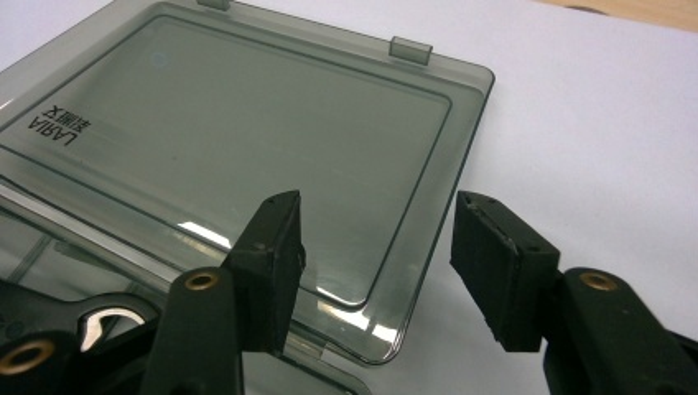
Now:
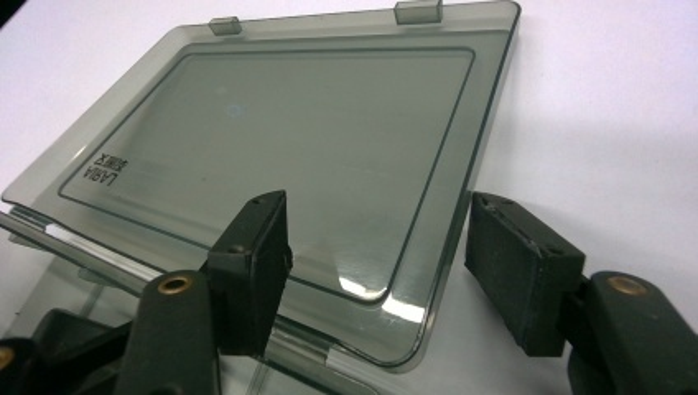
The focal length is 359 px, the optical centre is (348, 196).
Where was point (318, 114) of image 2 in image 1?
[308, 120]
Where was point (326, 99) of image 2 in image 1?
[317, 108]
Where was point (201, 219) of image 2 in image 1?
[175, 201]
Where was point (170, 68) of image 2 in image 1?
[135, 23]
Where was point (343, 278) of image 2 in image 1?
[328, 284]
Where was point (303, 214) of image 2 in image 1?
hidden
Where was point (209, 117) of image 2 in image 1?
[186, 93]
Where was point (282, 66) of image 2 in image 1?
[272, 61]
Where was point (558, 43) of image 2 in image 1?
[517, 113]
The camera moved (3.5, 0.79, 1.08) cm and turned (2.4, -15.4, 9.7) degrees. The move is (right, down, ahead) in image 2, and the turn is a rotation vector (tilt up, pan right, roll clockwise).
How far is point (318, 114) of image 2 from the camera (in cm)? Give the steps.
Same point in image 1: (308, 120)
Lens distortion: small
Without the rotation = (308, 120) rotated by (-2.4, 15.4, -9.7) degrees = (394, 135)
Shift in x = 394 - 318 = 76 px
Pixels from centre = 394 - 348 = 46 px
Depth = (focal length · move right - pixels from centre · move ahead) / shift = (359 · 3.5 - 46 · 1.08) / 76 = (1256.5 - 49.68) / 76 = 1206.82 / 76 = 15.9 cm
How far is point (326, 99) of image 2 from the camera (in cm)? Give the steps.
Same point in image 1: (317, 108)
Lens distortion: small
Without the rotation = (317, 108) rotated by (-2.4, 15.4, -9.7) degrees = (400, 121)
Shift in x = 400 - 326 = 74 px
Pixels from centre = 400 - 348 = 52 px
Depth = (focal length · move right - pixels from centre · move ahead) / shift = (359 · 3.5 - 52 · 1.08) / 74 = (1256.5 - 56.16) / 74 = 1200.34 / 74 = 16.2 cm
